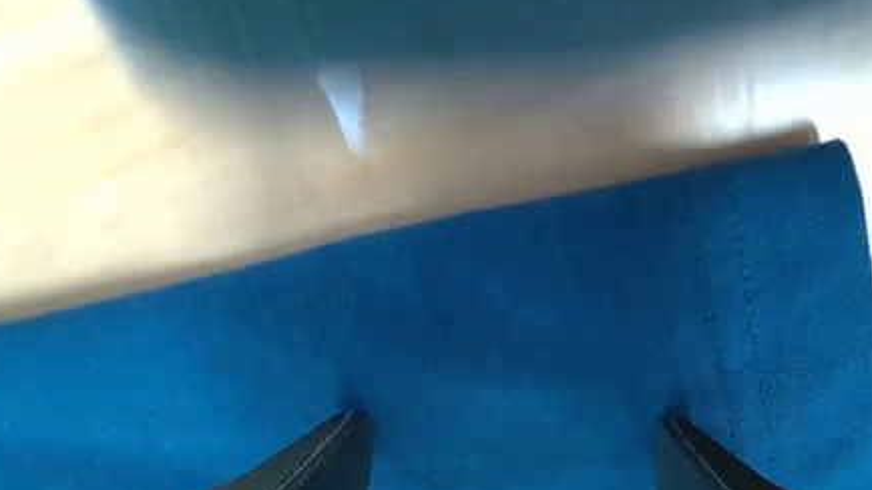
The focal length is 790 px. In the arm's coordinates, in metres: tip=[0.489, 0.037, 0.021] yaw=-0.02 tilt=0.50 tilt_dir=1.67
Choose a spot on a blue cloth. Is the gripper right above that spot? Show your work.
Blue cloth: at (515, 346)
Going straight down, the gripper lands at: (506, 434)
Offset right in the picture ≈ 0.003 m
Offset up in the picture ≈ 0.019 m
Picture right, in the arm's axes = (cos(yaw), sin(yaw)) = (cos(-0.02), sin(-0.02)) = (1.000, -0.020)
Picture up, in the arm's axes = (-sin(yaw), cos(yaw)) = (0.020, 1.000)
Move = offset right × picture right + offset up × picture up = 0.003 × (1.000, -0.020) + 0.019 × (0.020, 1.000) = (0.003, 0.019) m
Goal = tip + move = (0.489, 0.037) + (0.003, 0.019) = (0.492, 0.056) m
Length of the move = √(0.003² + 0.019²) = 0.019 m
Lined up (within 0.02 m)? 0.019 < 0.02, so yes
